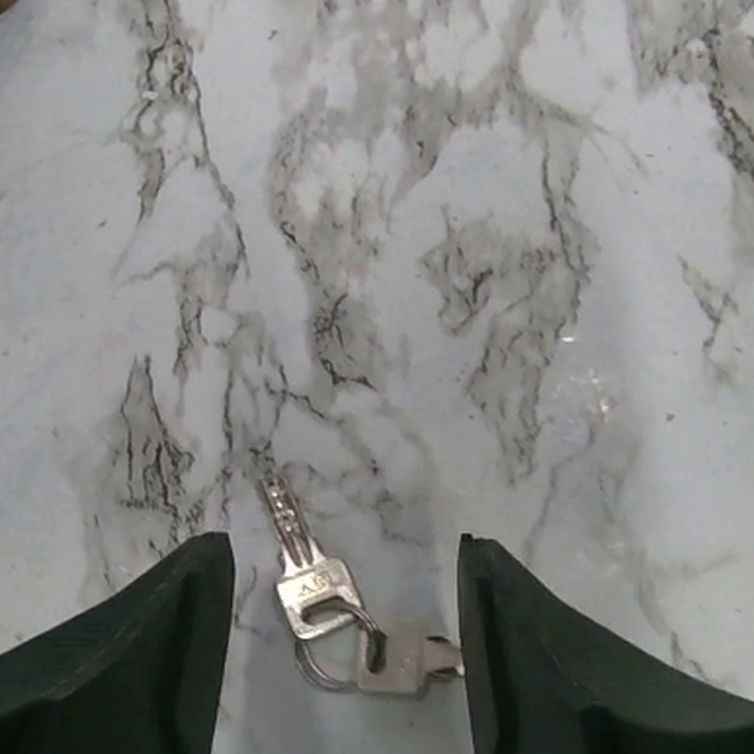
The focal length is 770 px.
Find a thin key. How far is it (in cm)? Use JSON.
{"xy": [315, 583], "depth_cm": 18.4}
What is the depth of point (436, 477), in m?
0.19
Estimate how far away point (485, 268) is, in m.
0.20
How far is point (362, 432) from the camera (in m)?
0.19
